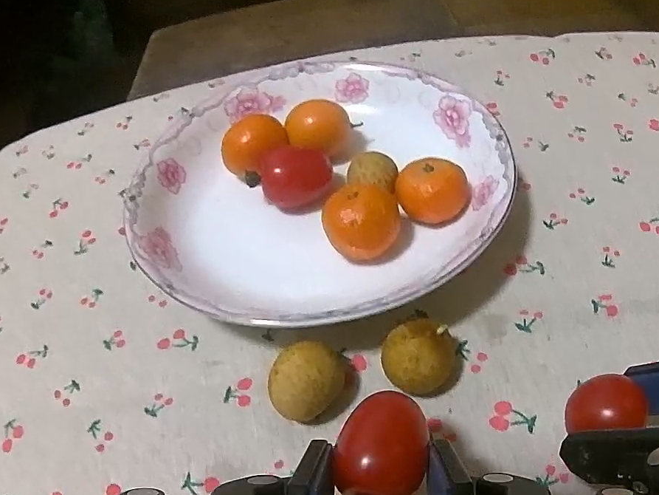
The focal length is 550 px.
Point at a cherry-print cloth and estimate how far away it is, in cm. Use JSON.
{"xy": [643, 176], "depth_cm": 27.8}
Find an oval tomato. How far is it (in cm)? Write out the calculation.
Pixel: (381, 449)
Edge pixels: (341, 493), (422, 412)
Size in the image = sqrt((422 - 341)^2 + (493 - 412)^2) = 115 px
Real size: about 3.3 cm
Depth = focal length * real size / size in the image = 550 * 3.3 / 115 = 15.8 cm
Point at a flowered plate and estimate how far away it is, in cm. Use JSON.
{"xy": [209, 243], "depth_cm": 25.6}
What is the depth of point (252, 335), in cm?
23.6
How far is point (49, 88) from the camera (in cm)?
60.7
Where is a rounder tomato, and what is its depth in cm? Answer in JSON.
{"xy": [604, 405], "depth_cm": 16.5}
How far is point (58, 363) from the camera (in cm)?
23.0
